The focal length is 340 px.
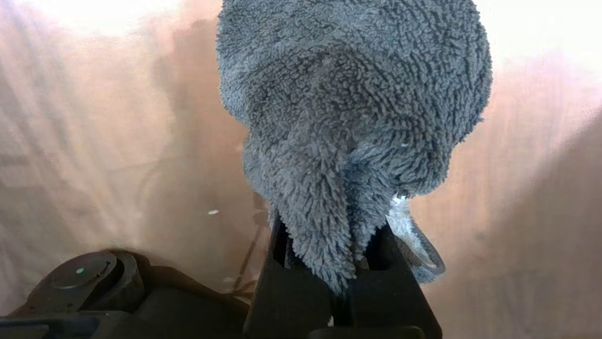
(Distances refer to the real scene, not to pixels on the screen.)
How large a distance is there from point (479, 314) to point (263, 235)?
0.425 metres

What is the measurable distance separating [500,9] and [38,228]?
733 mm

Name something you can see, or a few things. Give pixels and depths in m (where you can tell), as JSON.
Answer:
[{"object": "floor", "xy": [88, 142], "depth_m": 0.472}, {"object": "cloth", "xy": [352, 100]}]

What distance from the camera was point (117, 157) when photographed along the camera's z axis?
48.0cm

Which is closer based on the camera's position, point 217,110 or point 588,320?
point 217,110

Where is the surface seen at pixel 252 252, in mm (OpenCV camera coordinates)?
(-77, 132, 540)

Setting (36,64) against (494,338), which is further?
(494,338)

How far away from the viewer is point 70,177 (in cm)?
49.3

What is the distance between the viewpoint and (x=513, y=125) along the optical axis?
19.34 inches

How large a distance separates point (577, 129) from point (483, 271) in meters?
0.265

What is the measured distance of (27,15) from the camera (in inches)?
15.96

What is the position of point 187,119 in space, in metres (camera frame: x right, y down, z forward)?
(-0.155, -0.067, 0.461)

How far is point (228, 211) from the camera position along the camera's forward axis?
515 millimetres

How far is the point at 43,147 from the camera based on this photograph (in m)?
0.476

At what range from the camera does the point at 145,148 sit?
475 mm

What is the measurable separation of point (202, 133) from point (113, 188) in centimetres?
16.6

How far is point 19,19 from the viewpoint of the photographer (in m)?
0.408
